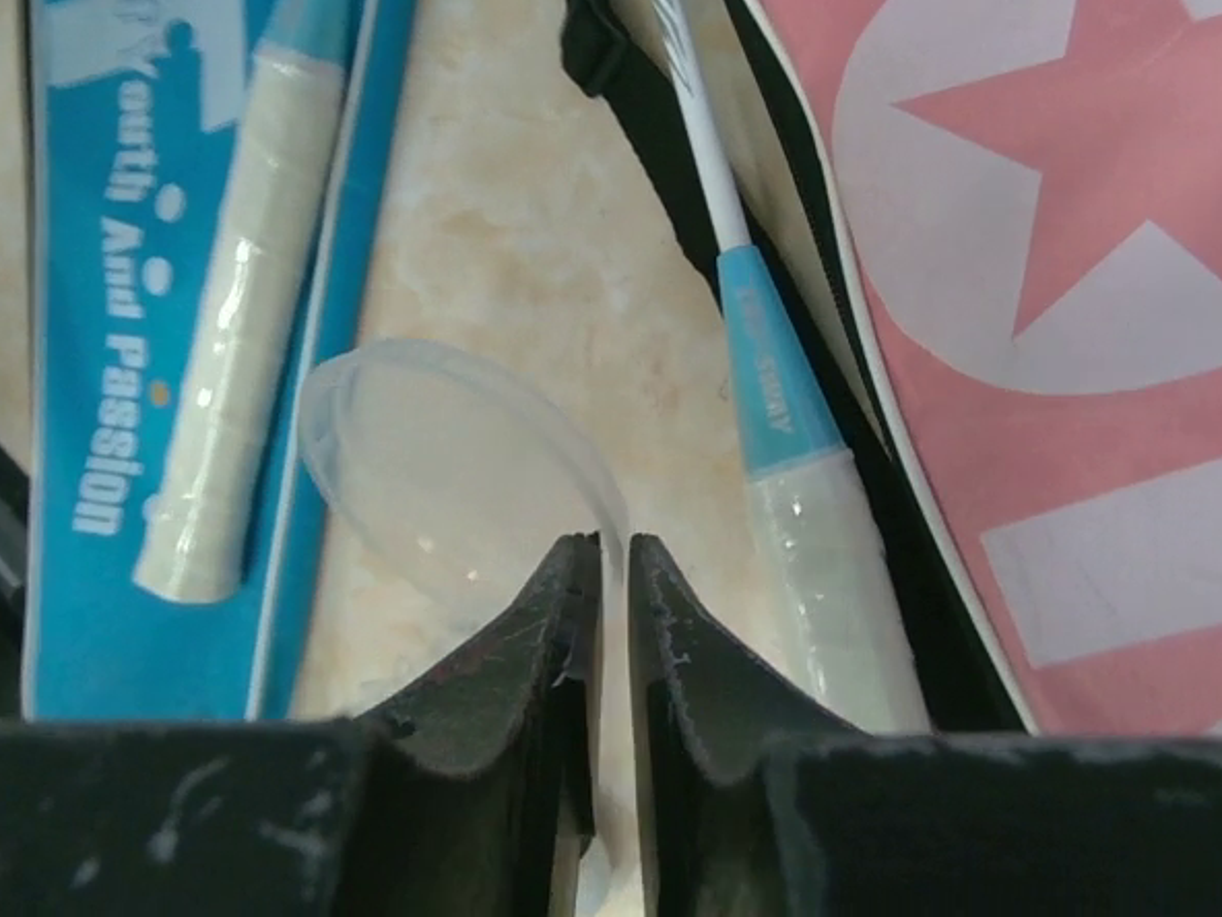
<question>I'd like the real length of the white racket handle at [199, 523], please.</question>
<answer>Around 16.1 cm long.</answer>
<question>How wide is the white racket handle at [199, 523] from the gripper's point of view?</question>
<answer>I'd say 2.8 cm.</answer>
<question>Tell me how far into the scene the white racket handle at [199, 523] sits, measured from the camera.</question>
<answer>It's about 26.4 cm away.</answer>
